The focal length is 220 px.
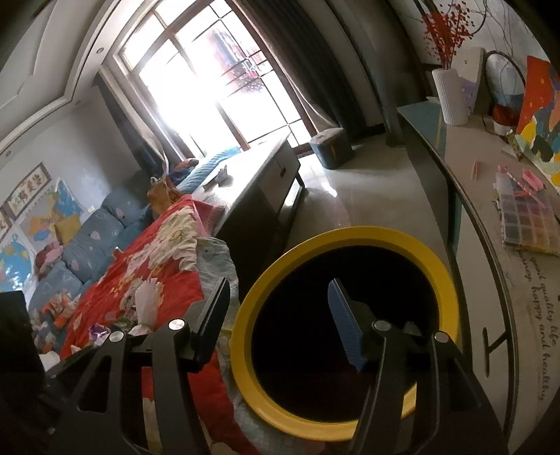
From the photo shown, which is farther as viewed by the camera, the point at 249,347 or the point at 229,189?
the point at 229,189

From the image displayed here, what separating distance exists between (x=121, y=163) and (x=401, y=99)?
3676 millimetres

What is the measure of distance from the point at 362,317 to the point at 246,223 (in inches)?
34.35

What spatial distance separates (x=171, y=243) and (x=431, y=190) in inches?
34.23

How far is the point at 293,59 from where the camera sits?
1279 mm

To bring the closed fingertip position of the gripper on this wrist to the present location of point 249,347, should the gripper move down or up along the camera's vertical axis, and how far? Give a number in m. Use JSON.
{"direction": "down", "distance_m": 0.116}

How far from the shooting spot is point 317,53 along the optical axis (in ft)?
4.06

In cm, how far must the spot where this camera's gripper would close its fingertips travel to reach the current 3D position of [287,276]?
19.2

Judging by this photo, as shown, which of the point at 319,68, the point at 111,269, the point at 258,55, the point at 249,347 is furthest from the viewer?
the point at 258,55

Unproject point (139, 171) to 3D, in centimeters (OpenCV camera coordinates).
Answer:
(-208.4, -87.1, 264.2)

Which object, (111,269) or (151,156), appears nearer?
(111,269)

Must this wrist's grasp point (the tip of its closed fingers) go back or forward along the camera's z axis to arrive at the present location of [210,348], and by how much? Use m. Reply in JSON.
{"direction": "back", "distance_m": 0.052}

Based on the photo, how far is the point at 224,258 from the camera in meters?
0.45

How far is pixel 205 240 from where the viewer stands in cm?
46.5

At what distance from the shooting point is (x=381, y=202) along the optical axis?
3.527 ft

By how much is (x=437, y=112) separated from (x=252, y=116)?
1.98 meters

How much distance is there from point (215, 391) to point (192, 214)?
0.48 meters

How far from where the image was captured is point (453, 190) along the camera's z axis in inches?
15.32

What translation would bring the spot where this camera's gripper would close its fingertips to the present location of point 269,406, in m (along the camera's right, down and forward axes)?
(-0.011, 0.147, 0.038)

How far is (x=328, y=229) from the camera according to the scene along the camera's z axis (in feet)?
3.74

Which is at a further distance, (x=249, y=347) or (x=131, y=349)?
(x=249, y=347)

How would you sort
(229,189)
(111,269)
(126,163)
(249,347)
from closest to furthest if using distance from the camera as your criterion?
(249,347) < (111,269) < (229,189) < (126,163)

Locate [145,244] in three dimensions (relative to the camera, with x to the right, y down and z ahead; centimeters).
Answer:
(-42.0, 4.6, 58.5)

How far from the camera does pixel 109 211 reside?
7.354 ft

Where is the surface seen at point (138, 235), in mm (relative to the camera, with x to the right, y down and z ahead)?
(-1489, 54, 1926)

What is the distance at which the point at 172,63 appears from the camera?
173.9 cm

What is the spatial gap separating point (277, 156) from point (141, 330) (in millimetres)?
1209
